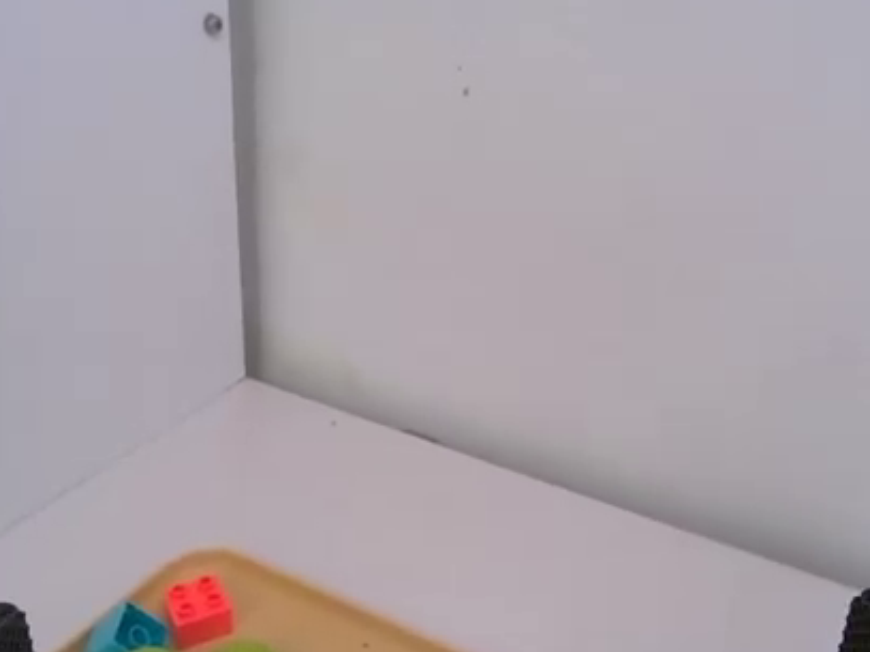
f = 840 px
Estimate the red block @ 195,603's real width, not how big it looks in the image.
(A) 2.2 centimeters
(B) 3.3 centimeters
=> (B) 3.3 centimeters
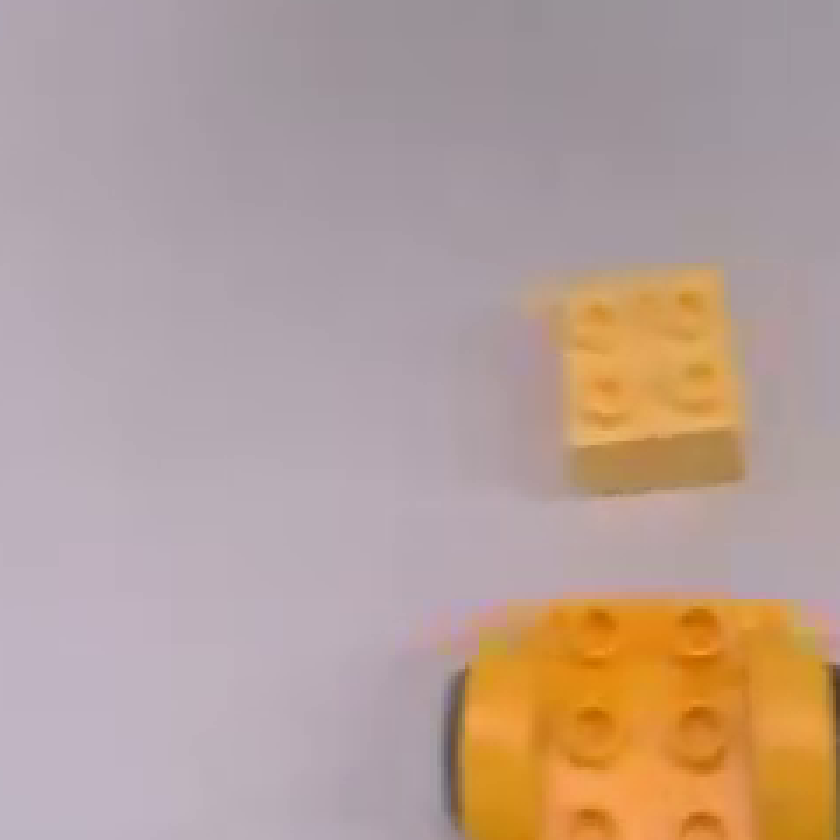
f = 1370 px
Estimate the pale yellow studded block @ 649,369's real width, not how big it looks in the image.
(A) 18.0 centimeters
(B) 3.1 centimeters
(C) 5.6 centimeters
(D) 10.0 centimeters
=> (B) 3.1 centimeters
